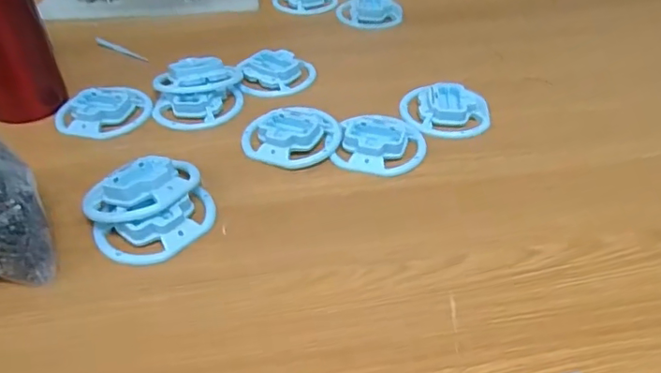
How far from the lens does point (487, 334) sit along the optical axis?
40.3 cm

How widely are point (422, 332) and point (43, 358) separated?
0.893 ft

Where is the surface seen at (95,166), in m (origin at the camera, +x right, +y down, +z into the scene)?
(-0.242, -0.021, 0.557)

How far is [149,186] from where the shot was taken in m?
0.477

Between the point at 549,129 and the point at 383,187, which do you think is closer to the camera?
the point at 383,187

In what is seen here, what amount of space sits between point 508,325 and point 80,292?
0.336 m

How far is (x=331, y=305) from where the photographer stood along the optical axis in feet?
1.379

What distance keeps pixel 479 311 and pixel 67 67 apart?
0.585 meters

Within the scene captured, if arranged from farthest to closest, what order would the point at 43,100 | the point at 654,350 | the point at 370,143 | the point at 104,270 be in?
1. the point at 43,100
2. the point at 370,143
3. the point at 104,270
4. the point at 654,350

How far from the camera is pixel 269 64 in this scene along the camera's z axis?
68.7cm

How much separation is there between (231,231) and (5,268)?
0.178m

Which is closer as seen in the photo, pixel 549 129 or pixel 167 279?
pixel 167 279

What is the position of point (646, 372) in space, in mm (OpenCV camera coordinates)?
(223, 131, 381)

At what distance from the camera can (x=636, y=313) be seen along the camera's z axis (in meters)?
0.420

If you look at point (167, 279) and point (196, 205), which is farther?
point (196, 205)

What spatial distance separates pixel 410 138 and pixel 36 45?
1.413 ft

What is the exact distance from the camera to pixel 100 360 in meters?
0.381

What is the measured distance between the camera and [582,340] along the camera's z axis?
0.401m

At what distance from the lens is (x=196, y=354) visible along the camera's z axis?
387mm

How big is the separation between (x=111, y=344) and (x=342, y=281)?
0.179 metres

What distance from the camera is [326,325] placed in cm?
40.5

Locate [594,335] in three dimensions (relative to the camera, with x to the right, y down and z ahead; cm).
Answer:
(19.9, 11.1, 40.5)

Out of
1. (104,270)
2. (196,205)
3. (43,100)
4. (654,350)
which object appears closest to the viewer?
(654,350)
